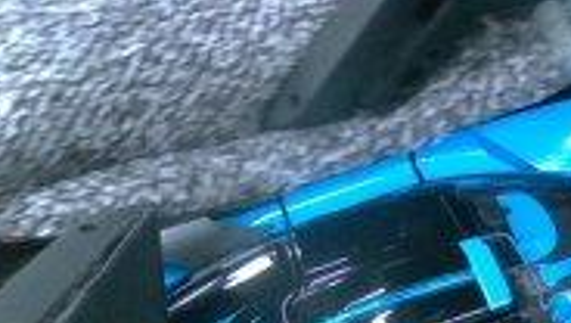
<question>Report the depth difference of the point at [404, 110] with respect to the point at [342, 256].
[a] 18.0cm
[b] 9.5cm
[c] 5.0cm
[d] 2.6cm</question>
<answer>[d] 2.6cm</answer>
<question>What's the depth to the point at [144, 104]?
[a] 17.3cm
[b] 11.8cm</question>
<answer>[b] 11.8cm</answer>
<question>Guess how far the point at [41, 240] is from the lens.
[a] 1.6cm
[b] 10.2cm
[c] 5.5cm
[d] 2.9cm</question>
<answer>[b] 10.2cm</answer>
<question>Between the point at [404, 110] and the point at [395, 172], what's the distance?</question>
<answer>1.4cm</answer>
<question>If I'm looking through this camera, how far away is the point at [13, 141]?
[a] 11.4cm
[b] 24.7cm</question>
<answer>[a] 11.4cm</answer>
